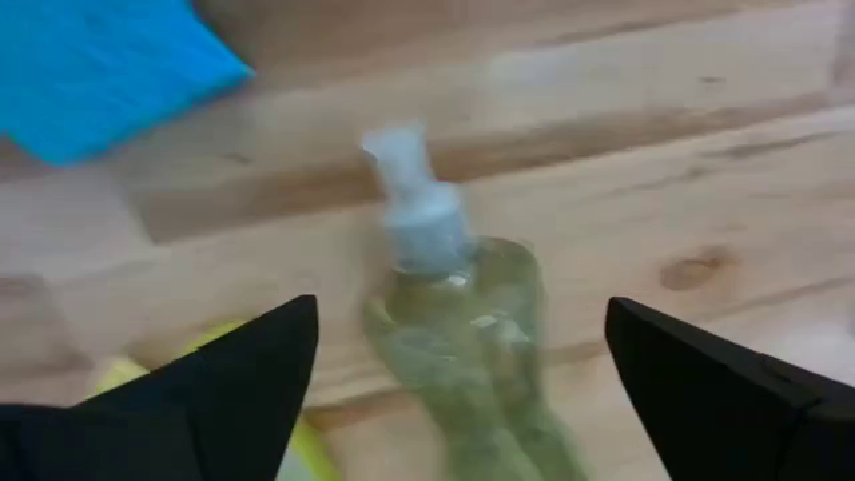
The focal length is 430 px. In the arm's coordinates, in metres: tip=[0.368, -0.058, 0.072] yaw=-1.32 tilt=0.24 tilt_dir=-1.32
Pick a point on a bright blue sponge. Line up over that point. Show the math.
Bright blue sponge: at (111, 62)
Spot straight below the gripper: (443, 278)
Error right in the image ~ -0.088 m
Error up in the image ~ 0.062 m
Image right, in the arm's axes = (cos(yaw), sin(yaw)) = (cos(-1.32), sin(-1.32)) = (0.248, -0.969)
Image up, in the arm's axes = (-sin(yaw), cos(yaw)) = (0.969, 0.248)
Move = error right * image right + error up * image up = -0.088 * (0.248, -0.969) + 0.062 * (0.969, 0.248) = (0.038, 0.101) m
Goal = tip + move = (0.368, -0.058) + (0.038, 0.101) = (0.406, 0.043) m
Distance to move = sqrt(0.038**2 + 0.101**2) = 0.108 m
Lined up before moving (within 0.02 m)? 0.108 >= 0.02, so no
